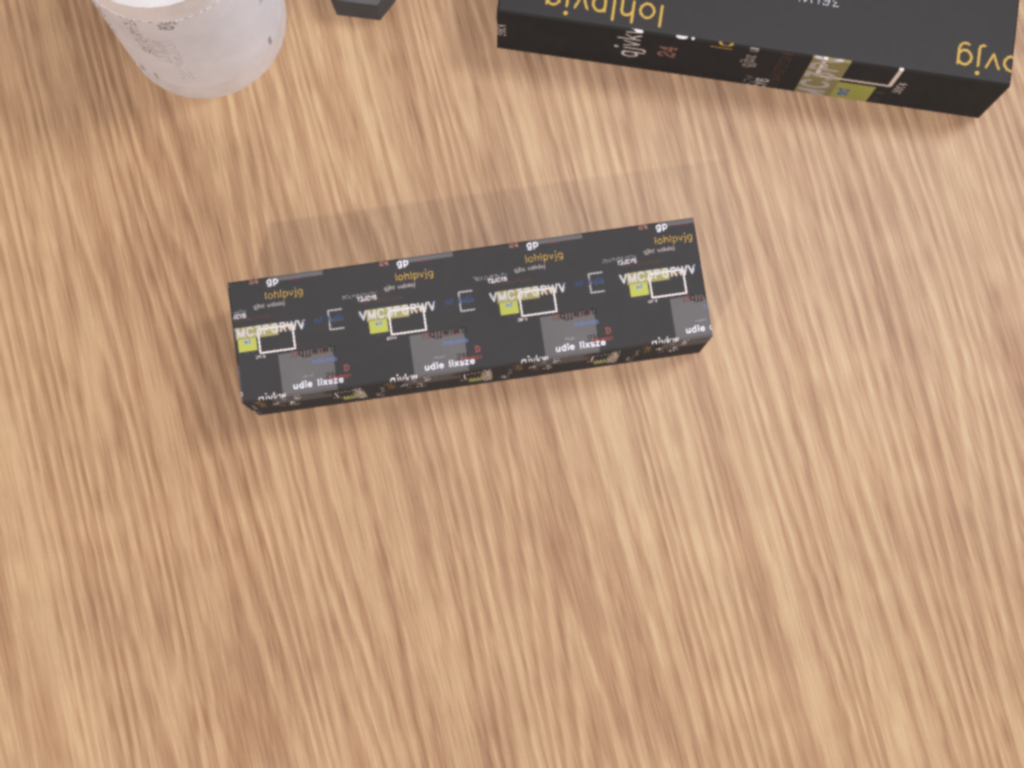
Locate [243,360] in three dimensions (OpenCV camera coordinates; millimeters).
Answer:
(-102, -9, 579)

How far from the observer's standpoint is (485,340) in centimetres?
58.1

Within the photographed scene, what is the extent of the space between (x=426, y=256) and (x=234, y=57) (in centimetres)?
11.3

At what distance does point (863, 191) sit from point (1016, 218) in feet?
0.21

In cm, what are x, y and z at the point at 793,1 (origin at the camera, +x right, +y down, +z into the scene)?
(11.1, -15.1, 60.0)

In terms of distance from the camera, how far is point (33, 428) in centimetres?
61.8

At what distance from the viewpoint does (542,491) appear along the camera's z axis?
2.020ft

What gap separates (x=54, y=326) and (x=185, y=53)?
127mm

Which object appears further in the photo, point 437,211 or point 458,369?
point 437,211

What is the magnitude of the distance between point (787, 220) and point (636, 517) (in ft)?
0.46

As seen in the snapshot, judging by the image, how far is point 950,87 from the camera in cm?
60.7

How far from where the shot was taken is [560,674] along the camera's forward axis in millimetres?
606

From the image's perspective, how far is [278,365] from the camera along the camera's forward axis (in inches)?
22.80

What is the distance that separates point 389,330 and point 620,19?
0.15 m

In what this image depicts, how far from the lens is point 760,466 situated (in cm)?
61.7

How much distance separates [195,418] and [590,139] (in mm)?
200

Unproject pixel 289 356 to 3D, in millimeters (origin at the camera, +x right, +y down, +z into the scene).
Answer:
(-85, -10, 580)

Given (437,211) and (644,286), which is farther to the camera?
(437,211)

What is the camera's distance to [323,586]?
0.61 metres

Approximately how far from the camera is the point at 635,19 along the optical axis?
59.9 cm
